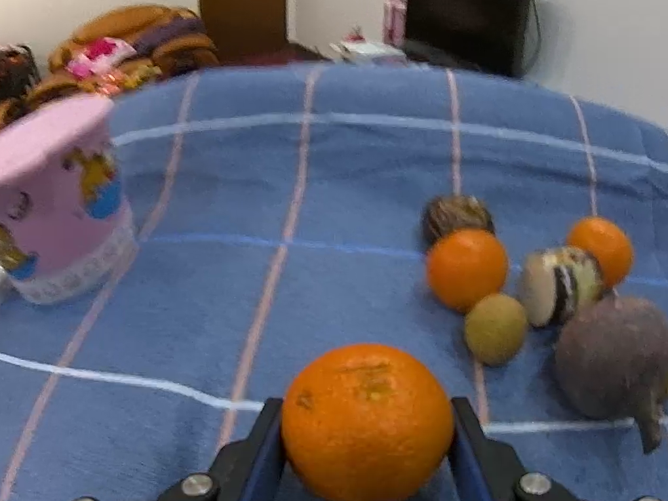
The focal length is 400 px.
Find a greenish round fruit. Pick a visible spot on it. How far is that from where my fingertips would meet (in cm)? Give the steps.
Where the fingertips would meet: at (365, 411), depth ≈ 13.1 cm
Greenish round fruit: at (495, 329), depth ≈ 14.7 cm
Forward = object depth - fingertip depth = 14.7 - 13.1 = 1.6 cm
Right of the fingertips ≈ 4.9 cm
Down from the fingertips ≈ -2.6 cm
Straight-line distance = √(forward² + right² + down²) = √(1.6² + 4.9² + (-2.6)²) = 5.8 cm
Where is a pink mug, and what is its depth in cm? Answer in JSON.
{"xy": [50, 213], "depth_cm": 13.7}
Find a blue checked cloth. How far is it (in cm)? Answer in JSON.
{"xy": [279, 187], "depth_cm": 22.4}
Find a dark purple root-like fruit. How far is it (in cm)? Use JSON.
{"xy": [617, 367], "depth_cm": 11.5}
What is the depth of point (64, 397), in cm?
12.9
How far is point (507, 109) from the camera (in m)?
0.222
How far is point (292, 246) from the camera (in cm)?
19.6
